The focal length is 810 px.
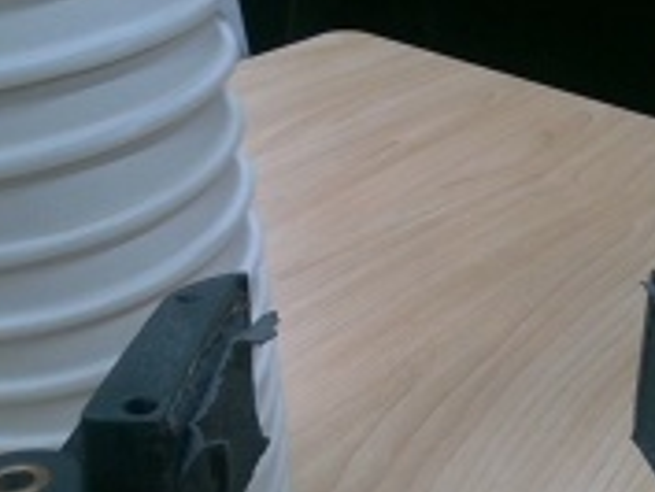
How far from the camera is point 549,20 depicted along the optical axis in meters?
1.21

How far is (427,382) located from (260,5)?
4.238ft

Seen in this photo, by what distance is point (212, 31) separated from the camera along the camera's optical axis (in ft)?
0.49

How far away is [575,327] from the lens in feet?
1.07

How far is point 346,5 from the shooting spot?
1.47 meters

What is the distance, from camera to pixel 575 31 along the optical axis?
3.752ft

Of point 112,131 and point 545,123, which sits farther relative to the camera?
point 545,123

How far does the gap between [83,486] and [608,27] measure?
1124 millimetres

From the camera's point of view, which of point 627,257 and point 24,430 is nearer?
point 24,430

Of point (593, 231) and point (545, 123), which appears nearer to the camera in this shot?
point (593, 231)

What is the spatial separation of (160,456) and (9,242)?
2.86 inches

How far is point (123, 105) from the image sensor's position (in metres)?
0.13

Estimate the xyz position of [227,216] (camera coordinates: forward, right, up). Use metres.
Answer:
(0.159, -0.019, 0.006)

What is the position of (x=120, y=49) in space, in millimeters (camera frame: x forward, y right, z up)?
(128, -32, 30)

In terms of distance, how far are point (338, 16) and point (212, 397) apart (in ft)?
4.79

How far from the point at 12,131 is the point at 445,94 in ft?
1.45

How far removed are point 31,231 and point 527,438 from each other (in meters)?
0.20

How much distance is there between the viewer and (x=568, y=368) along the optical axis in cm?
30.6

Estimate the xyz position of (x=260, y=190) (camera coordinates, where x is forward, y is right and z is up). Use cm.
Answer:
(43.8, -3.5, 2.9)

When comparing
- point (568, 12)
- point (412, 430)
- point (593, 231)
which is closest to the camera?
point (412, 430)

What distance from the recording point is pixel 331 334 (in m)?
0.33

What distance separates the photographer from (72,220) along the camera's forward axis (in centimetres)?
13.4

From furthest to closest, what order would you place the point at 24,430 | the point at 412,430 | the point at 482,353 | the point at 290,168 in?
the point at 290,168
the point at 482,353
the point at 412,430
the point at 24,430
